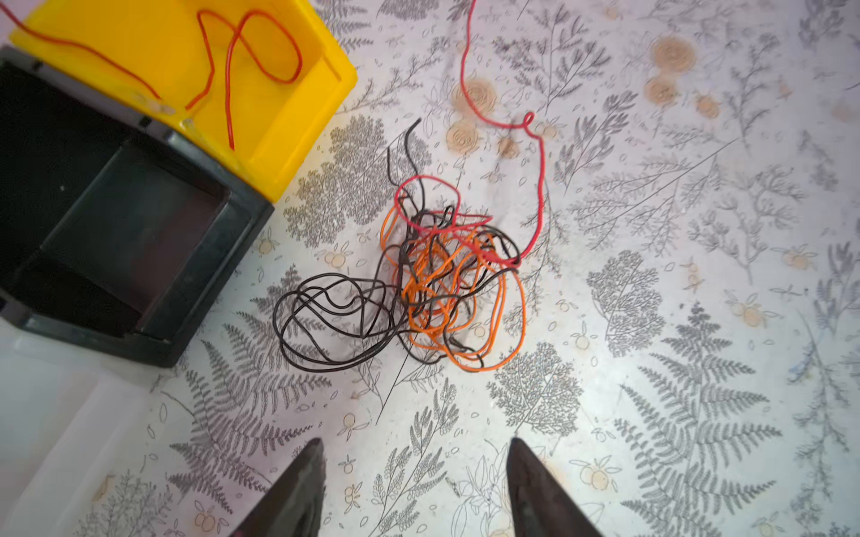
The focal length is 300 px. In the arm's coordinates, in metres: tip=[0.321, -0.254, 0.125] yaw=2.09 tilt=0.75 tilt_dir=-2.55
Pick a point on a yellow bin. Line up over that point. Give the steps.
Yellow bin: pixel (148, 34)
Where the gripper would land: (426, 411)
Error right in the image ≈ -0.220 m
Error up in the image ≈ 0.273 m
Image right, in the arm's axes = (cos(yaw), sin(yaw)) = (cos(2.09), sin(2.09)) = (-0.496, 0.868)
Image up, in the arm's axes = (-sin(yaw), cos(yaw)) = (-0.868, -0.496)
Move = error right · image right + error up · image up = -0.220 · (-0.496, 0.868) + 0.273 · (-0.868, -0.496) = (-0.128, -0.326) m
Goal = tip + move = (0.321, -0.254) + (-0.128, -0.326) = (0.193, -0.580) m
Distance to move = √((-0.128)² + (-0.326)²) = 0.350 m
Already lined up (within 0.02 m)? 0.350 ≥ 0.02, so no
